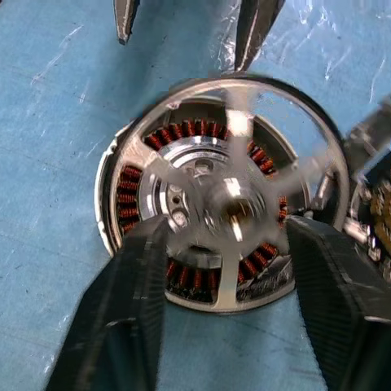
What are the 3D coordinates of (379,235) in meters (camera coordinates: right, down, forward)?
(0.067, 0.015, 0.119)

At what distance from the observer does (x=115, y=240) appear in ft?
0.387

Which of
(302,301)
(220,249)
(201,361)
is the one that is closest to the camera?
(302,301)

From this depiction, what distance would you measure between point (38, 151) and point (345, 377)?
0.155 meters

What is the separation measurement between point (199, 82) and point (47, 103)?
0.312ft

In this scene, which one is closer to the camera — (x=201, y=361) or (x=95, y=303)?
(x=95, y=303)

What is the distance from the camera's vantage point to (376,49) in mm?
234

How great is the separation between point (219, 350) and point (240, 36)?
0.133 meters

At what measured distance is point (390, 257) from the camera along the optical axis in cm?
11.7

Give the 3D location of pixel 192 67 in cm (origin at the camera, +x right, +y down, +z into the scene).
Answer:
(-0.2, -7.7, 19.4)

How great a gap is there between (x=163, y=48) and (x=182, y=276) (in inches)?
5.55

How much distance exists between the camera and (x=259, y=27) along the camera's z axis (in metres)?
0.120

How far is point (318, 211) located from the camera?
0.386 feet

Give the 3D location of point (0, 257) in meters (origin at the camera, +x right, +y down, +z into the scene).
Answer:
(-0.087, 0.028, 0.141)

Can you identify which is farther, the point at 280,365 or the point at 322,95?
the point at 322,95

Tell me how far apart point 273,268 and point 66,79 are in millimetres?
145

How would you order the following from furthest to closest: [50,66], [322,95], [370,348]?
[322,95] → [50,66] → [370,348]

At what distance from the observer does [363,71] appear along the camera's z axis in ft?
0.735

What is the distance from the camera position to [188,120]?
5.57 inches

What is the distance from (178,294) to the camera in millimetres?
116

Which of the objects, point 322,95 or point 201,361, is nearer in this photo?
point 201,361

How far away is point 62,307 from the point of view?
5.40 inches

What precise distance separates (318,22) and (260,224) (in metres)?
0.191
